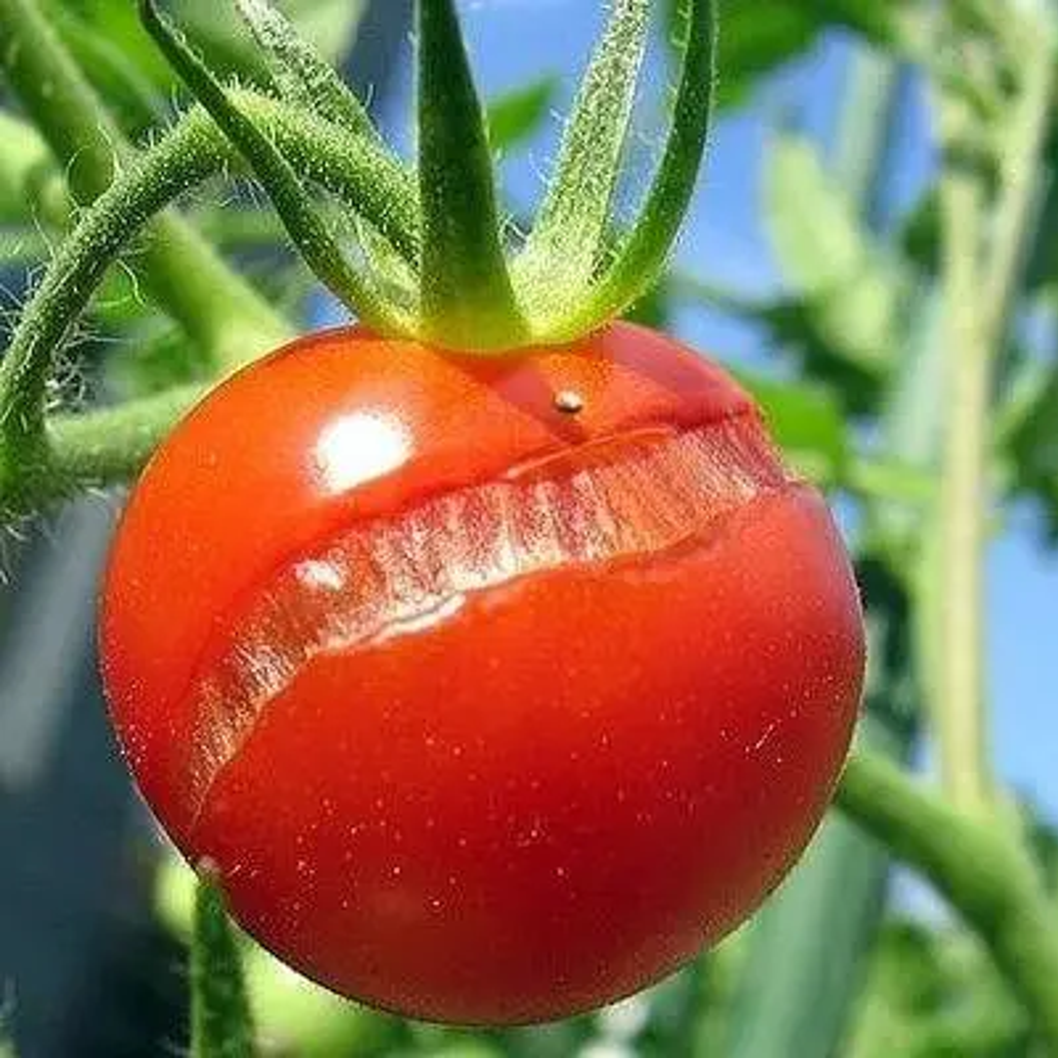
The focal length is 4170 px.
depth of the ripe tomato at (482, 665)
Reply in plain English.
Relative to the camera, the ripe tomato at (482, 665) sits at a depth of 17 cm.

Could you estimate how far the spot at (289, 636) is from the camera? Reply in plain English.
The z-distance from the camera to the spot at (289, 636) is 18 cm.

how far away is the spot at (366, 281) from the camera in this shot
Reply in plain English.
The z-distance from the camera to the spot at (366, 281) is 18 cm.

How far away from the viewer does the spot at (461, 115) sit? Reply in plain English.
In camera coordinates, the spot at (461, 115) has a depth of 17 cm.

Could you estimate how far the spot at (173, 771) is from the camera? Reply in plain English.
The spot at (173, 771) sits 18 cm from the camera.

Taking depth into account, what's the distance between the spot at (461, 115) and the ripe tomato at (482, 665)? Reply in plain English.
Going straight from the spot at (461, 115) to the ripe tomato at (482, 665) covers 2 cm.

